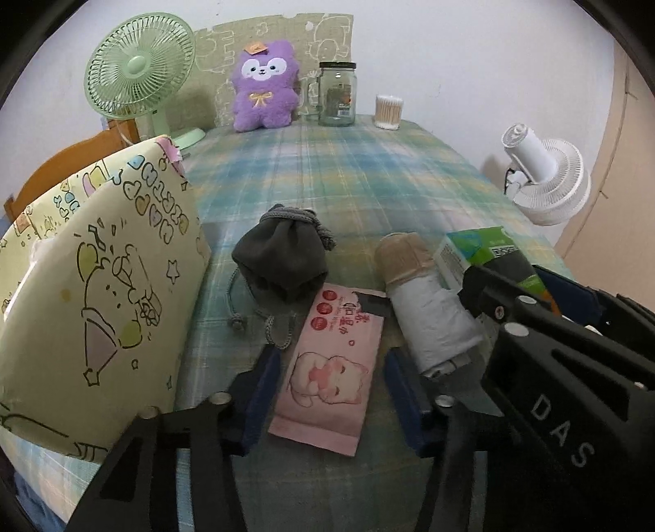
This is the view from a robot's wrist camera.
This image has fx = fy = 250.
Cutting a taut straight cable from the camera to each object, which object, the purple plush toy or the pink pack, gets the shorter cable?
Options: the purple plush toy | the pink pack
the pink pack
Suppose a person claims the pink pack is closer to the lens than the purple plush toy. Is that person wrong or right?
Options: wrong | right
right
